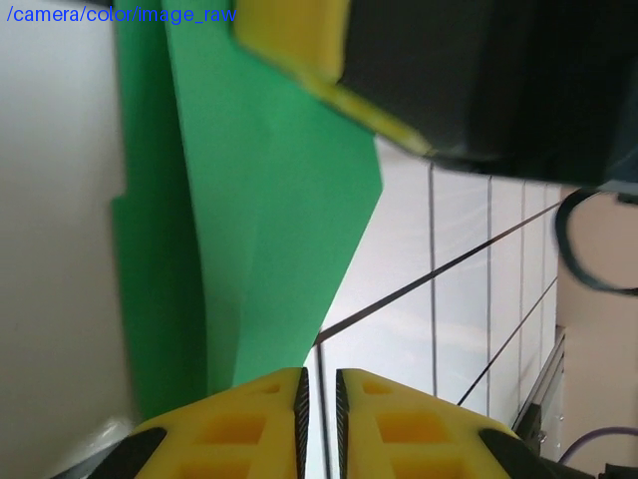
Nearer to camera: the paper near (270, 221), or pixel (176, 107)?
pixel (176, 107)
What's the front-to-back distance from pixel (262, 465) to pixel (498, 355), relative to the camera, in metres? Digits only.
0.281
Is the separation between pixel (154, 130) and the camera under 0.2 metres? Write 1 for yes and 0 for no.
1
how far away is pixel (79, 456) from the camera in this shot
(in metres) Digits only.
0.086
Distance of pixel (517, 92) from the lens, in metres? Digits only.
0.095
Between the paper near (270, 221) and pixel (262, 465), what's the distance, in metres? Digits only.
0.078
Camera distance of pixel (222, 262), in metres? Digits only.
0.110
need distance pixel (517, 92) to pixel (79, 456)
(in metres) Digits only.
0.132
